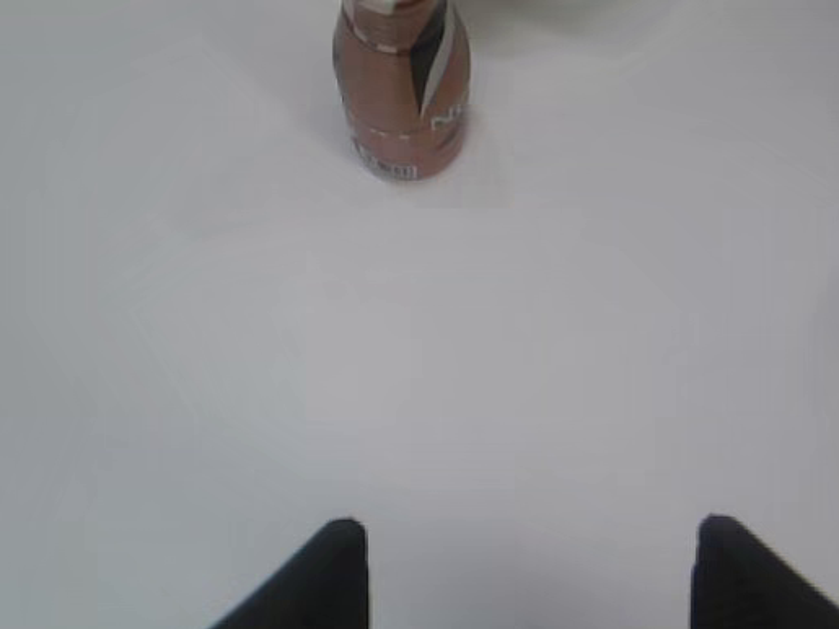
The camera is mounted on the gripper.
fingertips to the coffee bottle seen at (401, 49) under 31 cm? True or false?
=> true
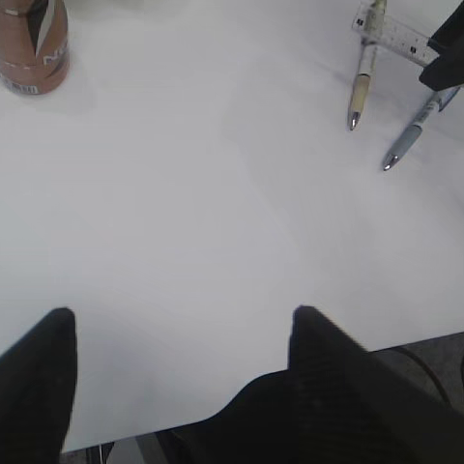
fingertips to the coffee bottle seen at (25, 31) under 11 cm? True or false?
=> false
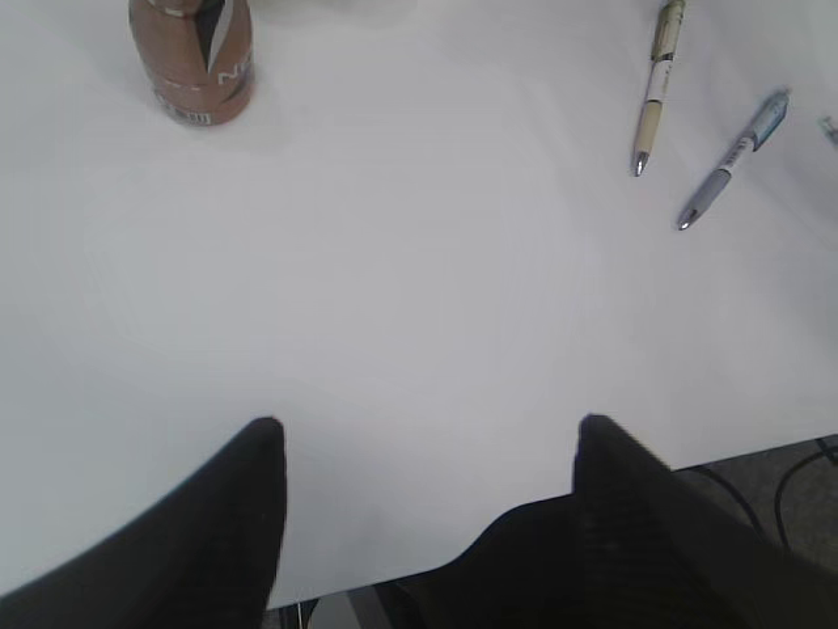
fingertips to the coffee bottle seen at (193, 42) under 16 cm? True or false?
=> false
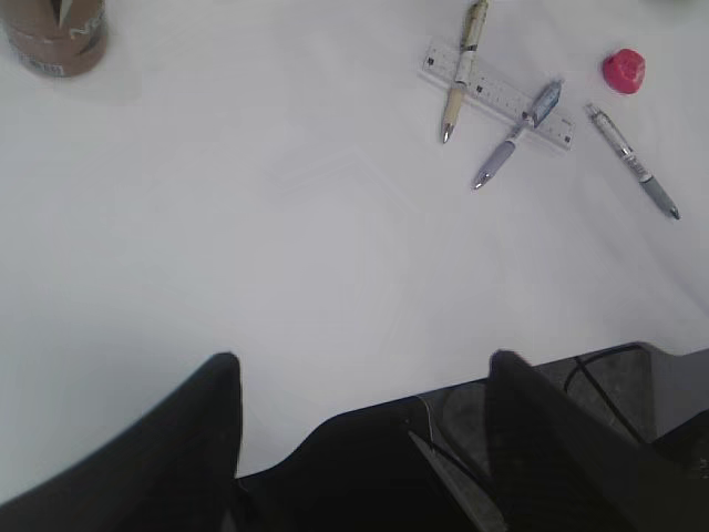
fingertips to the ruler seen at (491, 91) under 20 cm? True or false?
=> false
